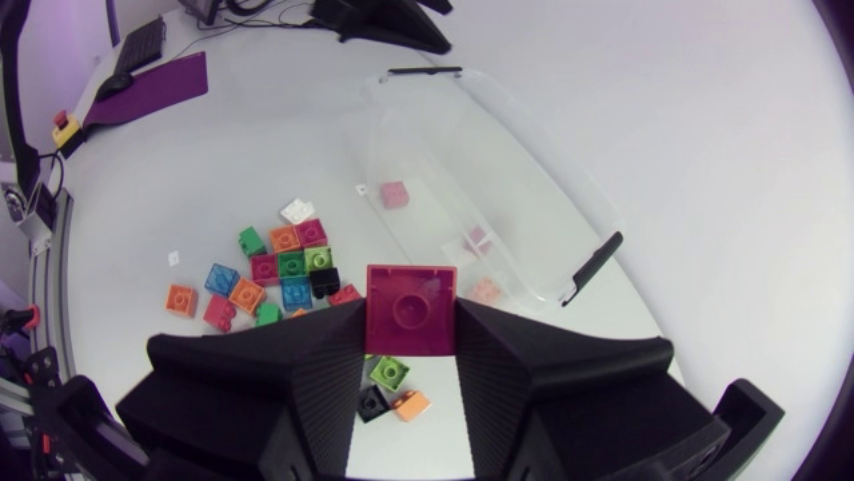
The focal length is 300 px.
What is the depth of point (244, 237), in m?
0.309
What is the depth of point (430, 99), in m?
0.359
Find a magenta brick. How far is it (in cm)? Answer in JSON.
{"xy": [410, 307], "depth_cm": 10.4}
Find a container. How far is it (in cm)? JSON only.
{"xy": [526, 187], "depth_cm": 36.7}
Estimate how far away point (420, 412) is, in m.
0.256
